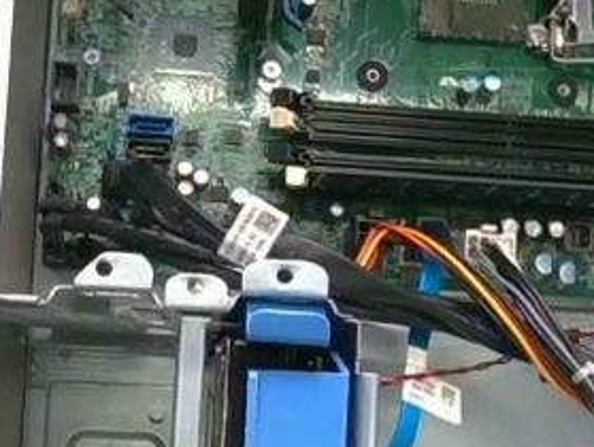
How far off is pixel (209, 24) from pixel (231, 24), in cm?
0.8 centimeters
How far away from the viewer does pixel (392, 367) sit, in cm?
26.5 centimeters
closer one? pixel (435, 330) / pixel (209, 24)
pixel (435, 330)
